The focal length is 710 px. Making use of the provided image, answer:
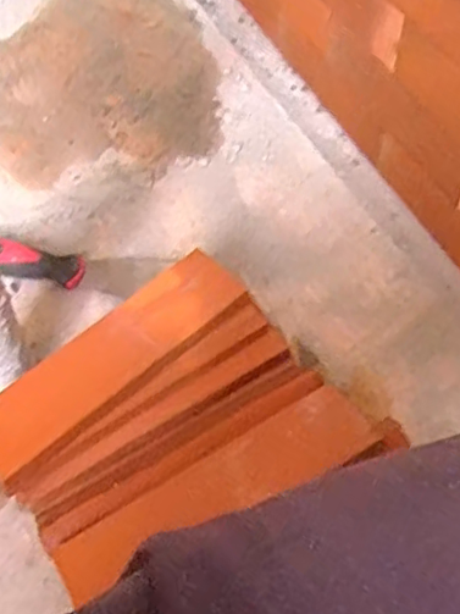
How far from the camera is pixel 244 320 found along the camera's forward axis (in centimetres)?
57.2

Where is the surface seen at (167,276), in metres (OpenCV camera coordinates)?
(-0.051, -0.025, 0.580)

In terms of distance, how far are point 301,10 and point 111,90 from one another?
0.237 meters

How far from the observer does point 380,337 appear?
2.046 ft

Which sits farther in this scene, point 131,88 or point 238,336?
point 131,88

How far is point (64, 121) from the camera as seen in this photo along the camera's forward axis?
78.7 centimetres

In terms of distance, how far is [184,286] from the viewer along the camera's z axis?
0.579 m

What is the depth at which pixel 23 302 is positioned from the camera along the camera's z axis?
26.33 inches

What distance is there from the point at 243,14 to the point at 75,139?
299 millimetres

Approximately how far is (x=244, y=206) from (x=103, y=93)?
244mm

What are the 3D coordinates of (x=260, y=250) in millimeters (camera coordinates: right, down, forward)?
(29, -54, 679)

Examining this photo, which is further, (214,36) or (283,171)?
(214,36)

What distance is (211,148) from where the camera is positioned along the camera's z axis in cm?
75.0

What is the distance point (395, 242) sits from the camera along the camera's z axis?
2.213 ft

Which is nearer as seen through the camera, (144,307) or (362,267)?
(144,307)

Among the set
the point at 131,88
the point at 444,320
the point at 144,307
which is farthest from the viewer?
the point at 131,88

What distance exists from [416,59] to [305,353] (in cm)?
26.7

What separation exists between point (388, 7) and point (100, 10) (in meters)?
0.448

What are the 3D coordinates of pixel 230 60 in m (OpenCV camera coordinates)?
(0.000, -0.296, 0.837)

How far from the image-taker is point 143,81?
81.9 cm

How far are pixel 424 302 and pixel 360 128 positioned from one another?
0.209 metres

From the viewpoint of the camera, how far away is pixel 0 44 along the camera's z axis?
86.8 cm

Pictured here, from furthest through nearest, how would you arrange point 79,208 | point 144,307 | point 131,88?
point 131,88
point 79,208
point 144,307
